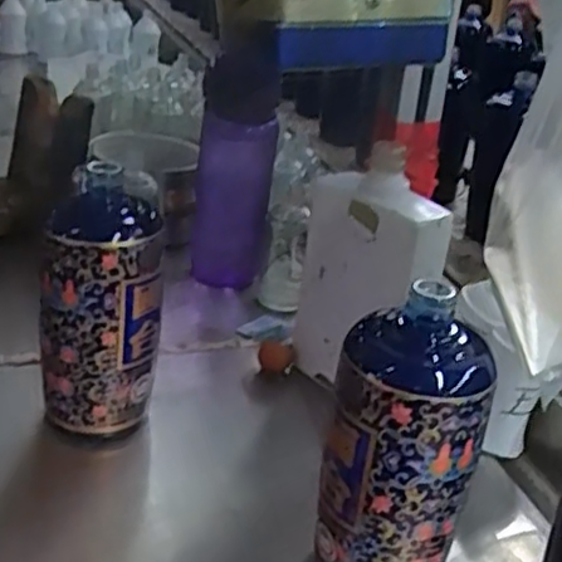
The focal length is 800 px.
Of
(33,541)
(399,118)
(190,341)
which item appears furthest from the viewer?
(190,341)

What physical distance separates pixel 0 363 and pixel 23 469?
0.344 feet

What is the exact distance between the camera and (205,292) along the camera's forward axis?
0.801 m

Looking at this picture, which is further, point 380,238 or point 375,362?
point 380,238

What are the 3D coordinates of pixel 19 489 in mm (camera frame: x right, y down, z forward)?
(-182, 145, 567)

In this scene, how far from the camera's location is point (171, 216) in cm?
88.2

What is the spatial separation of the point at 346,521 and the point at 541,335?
0.146 meters

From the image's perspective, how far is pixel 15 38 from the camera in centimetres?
162.7

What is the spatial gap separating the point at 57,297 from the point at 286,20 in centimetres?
23.7

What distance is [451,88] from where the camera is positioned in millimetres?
987

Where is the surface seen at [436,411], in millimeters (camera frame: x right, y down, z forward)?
(77, 65, 397)

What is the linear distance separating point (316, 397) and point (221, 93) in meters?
0.287

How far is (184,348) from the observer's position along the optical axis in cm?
69.8

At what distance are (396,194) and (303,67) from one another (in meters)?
0.116

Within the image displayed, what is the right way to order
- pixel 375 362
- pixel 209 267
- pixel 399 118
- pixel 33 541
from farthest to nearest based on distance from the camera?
pixel 209 267, pixel 399 118, pixel 33 541, pixel 375 362

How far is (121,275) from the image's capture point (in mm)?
517

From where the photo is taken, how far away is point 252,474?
62.3 cm

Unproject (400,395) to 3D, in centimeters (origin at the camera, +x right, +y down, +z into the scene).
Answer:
(6.1, 5.8, 41.0)

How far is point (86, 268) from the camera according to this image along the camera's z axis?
511 millimetres

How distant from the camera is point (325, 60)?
1.871 ft

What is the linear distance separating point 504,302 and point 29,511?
1.170ft

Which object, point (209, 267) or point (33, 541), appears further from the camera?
point (209, 267)

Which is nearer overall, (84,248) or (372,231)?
(84,248)
